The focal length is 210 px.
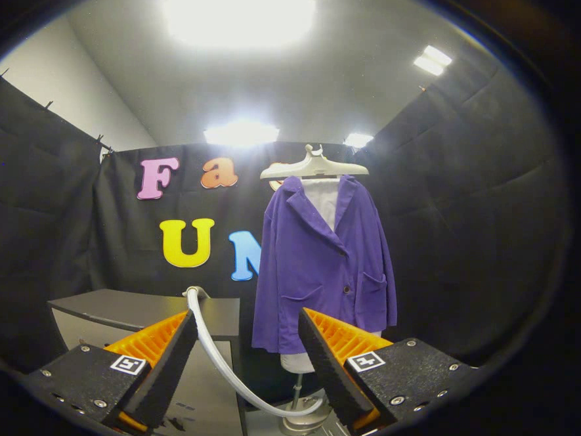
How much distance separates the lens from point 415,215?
103.4 cm

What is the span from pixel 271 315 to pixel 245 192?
2.923 feet

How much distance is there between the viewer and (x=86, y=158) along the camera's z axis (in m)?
0.856

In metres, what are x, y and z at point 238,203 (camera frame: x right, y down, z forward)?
(-0.303, -0.097, 1.239)

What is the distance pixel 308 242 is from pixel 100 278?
3.746 ft

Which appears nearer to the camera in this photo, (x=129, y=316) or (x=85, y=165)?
(x=129, y=316)

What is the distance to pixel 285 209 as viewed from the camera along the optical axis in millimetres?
643

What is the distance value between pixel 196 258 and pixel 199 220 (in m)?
0.246

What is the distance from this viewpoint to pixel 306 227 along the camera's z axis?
0.634 m

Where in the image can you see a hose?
[219, 357]

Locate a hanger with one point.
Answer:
[314, 167]

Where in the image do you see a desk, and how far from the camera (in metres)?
(134, 308), 0.414 metres

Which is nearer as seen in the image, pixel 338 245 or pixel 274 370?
pixel 338 245

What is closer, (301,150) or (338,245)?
(338,245)

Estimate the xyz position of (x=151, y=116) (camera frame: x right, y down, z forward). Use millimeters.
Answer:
(-1832, -1665, 2207)

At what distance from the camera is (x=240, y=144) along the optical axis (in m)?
1.398

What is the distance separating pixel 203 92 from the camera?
2.122 metres

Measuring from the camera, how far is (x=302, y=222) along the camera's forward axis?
636mm

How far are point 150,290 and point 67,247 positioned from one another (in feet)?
1.833

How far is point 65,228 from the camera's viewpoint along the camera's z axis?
0.663 meters
